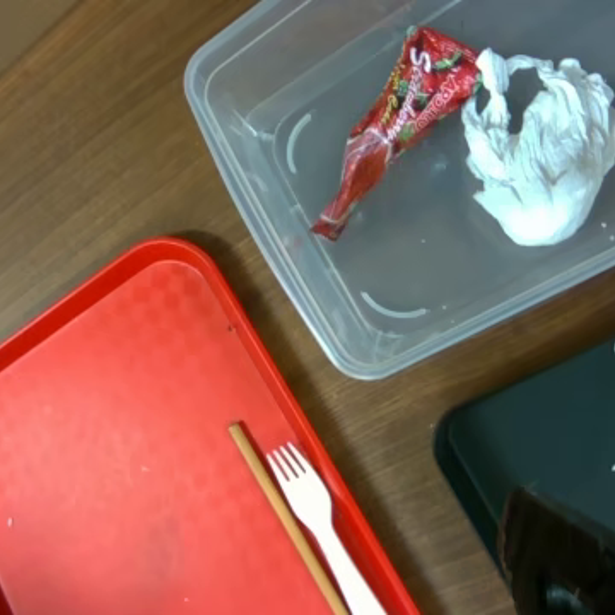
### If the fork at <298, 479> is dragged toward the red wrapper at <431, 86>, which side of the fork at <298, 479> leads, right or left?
right

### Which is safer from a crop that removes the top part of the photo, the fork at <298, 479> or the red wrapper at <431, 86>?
the fork

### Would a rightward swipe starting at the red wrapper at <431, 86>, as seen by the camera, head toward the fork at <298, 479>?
no

